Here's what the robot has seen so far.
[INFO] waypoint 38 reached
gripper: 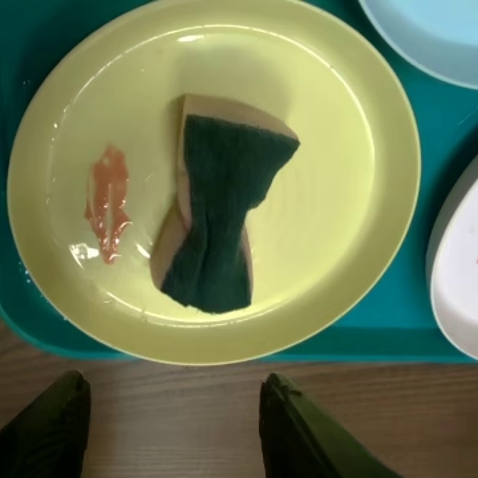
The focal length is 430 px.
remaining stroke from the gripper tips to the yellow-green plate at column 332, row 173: 13.3 cm.
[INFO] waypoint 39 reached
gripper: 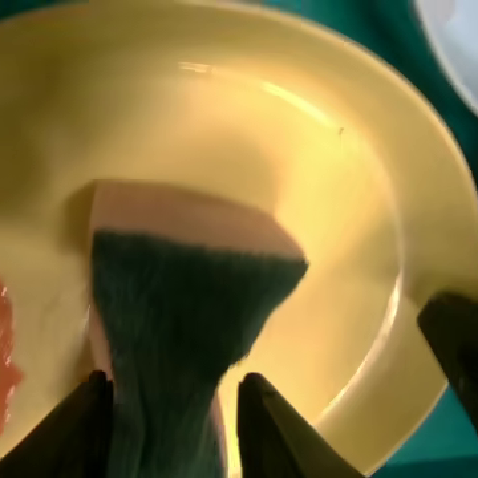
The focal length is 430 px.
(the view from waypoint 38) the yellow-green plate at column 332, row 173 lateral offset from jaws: Right by 7.7 cm.
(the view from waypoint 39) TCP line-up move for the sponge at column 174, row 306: Right by 0.1 cm, then up by 1.8 cm.
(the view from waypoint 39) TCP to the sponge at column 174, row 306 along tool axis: 0.8 cm.
